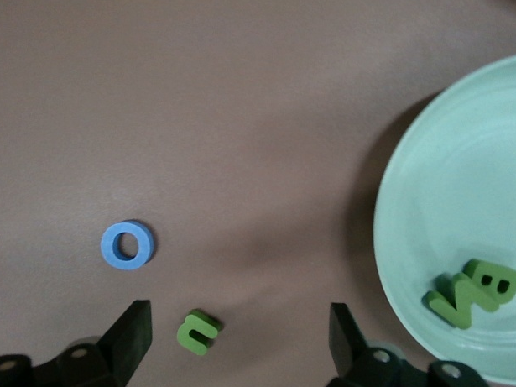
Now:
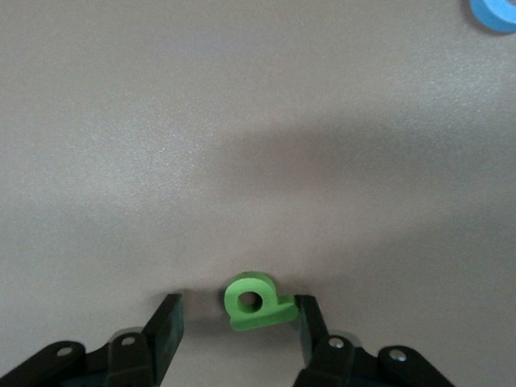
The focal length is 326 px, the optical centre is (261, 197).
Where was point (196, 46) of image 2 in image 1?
out of view
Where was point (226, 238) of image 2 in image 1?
out of view
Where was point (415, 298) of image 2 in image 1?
out of view
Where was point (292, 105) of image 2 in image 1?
[21, 329]
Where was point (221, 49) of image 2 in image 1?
out of view
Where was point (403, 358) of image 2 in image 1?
on the gripper
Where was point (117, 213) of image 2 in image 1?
out of view
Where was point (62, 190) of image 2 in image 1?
out of view
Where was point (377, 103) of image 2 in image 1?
[72, 318]
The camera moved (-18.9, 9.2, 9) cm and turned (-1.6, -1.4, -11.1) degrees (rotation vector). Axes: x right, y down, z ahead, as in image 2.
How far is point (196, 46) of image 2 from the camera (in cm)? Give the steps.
In image 1: out of view, so can't triangulate
Depth: about 14.0 cm
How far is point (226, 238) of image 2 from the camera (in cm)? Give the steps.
In image 1: out of view, so can't triangulate
Depth: about 15.1 cm
